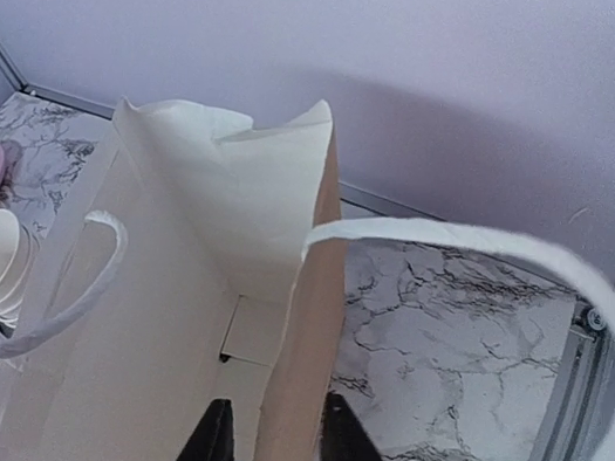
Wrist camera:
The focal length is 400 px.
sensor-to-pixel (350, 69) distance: 0.334 metres
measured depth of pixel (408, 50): 0.289 metres
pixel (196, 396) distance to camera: 0.325 metres
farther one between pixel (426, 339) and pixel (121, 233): Pixel (426, 339)
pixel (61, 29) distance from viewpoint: 0.494 metres
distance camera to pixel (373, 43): 0.299 metres
